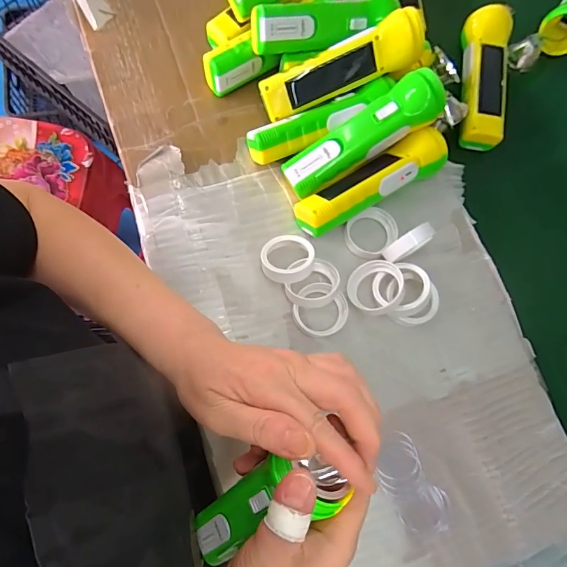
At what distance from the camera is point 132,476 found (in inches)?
8.14

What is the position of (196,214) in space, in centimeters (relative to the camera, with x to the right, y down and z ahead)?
(-9.2, -7.0, 40.6)

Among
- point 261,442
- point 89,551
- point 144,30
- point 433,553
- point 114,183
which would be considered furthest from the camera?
point 114,183

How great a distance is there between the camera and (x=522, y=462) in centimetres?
36.7

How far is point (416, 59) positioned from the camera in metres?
0.412

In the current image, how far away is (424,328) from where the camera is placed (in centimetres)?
40.0

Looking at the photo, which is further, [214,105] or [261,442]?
[214,105]

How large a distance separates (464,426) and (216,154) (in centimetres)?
37.1

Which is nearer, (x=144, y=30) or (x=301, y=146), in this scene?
(x=301, y=146)

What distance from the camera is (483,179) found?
1.983ft

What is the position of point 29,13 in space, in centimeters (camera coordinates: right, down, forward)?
(-69.9, -73.5, 106.1)

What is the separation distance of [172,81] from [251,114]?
9.9cm

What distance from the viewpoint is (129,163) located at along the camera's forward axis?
16.37 inches

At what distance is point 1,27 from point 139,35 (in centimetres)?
90.2

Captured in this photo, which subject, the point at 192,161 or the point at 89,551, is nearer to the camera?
the point at 89,551

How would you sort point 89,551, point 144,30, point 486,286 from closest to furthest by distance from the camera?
point 89,551 → point 486,286 → point 144,30

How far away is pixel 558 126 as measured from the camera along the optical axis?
0.552 m

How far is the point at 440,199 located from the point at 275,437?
1.088 feet

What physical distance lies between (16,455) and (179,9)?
511mm

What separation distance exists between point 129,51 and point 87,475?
0.458 metres

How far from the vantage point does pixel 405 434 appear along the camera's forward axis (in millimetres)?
369

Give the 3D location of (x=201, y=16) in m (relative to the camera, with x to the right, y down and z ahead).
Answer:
(-0.100, -0.312, 0.477)

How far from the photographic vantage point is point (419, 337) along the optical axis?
398 millimetres
